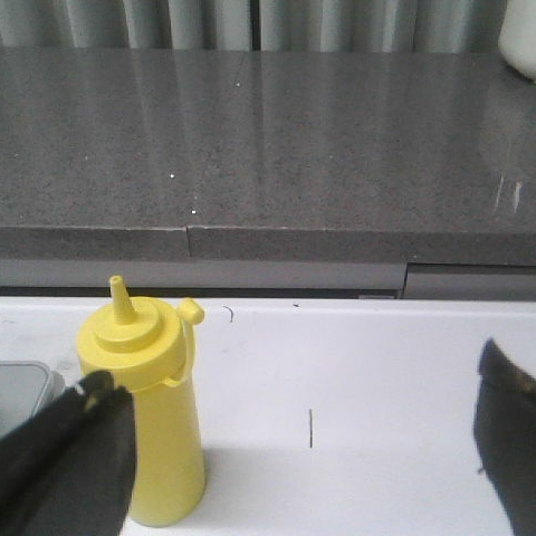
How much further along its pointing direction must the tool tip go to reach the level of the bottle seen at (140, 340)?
Roughly 6.6 in ahead of the tips.

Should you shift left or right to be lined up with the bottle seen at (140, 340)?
The answer is left.

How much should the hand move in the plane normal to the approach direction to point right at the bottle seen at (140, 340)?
Shift 3.4 in to the left and 3.1 in down.

